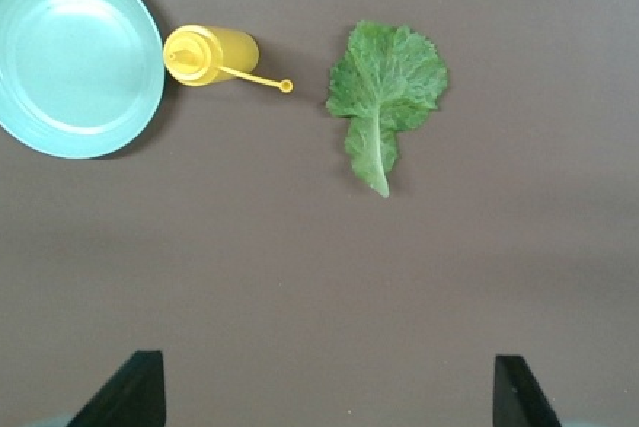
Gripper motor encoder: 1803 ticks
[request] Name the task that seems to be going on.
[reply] Possibly picking up food items or preparing a meal
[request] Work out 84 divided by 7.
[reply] 12
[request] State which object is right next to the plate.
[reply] The yellow squeeze bottle is right next to the plate.
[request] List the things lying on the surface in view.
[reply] Plate, yellow squeeze bottle, lettuce leaf
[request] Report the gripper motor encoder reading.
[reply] The gripper motor encoder reads 1803 ticks.
[request] Before grasping the lettuce leaf @ <386, 89>, what lateral and vertical alignment move is needed?
[reply] Right: 2.9 cm, then up: 8.6 cm.
